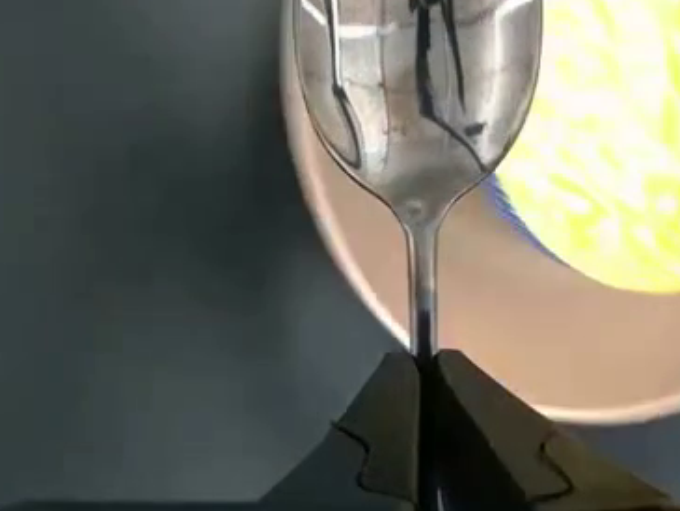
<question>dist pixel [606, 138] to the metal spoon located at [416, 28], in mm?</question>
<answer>Around 108 mm</answer>
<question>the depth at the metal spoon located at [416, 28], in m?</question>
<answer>Around 0.094 m</answer>
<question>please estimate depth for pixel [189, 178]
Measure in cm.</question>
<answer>Around 20.9 cm</answer>
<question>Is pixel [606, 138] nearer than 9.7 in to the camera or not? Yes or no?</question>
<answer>Yes</answer>
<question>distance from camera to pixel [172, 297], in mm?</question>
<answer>Around 215 mm</answer>
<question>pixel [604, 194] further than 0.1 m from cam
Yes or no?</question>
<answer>Yes</answer>
